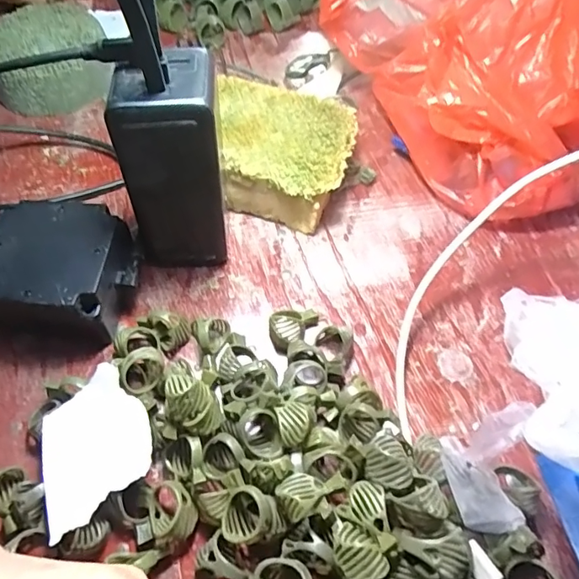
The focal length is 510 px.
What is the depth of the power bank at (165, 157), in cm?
30.5
